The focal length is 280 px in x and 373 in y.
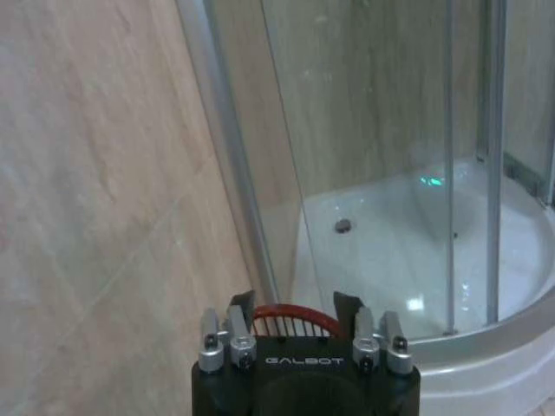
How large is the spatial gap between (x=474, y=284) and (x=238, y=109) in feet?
1.64

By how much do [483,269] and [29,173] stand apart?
64.9 cm

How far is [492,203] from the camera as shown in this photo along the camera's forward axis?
1.625 ft

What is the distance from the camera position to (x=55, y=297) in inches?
6.93

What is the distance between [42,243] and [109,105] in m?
0.11

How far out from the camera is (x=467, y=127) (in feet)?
1.46

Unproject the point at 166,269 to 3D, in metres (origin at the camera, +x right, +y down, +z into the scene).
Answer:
(-0.118, 0.043, 0.283)

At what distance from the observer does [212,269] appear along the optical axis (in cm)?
37.9

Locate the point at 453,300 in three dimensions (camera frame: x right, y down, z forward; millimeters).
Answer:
(326, 127, 537)

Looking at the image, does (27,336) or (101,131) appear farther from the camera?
(101,131)

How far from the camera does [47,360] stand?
16.7 cm

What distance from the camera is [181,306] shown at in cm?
30.1

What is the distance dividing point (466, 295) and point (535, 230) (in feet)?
1.62

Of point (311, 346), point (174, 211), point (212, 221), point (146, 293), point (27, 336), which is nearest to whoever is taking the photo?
point (311, 346)

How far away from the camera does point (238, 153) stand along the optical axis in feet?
1.52

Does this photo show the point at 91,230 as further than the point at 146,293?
No

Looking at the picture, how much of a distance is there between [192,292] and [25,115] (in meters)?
0.20

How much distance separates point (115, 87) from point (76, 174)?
0.08m

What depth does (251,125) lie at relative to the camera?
0.46 meters

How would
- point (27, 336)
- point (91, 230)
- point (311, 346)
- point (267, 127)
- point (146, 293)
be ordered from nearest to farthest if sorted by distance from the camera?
point (311, 346), point (27, 336), point (91, 230), point (146, 293), point (267, 127)

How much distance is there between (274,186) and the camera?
496mm

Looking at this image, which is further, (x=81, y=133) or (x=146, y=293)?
(x=146, y=293)

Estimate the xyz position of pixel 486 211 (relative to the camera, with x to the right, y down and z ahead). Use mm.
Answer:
(361, 0, 499)
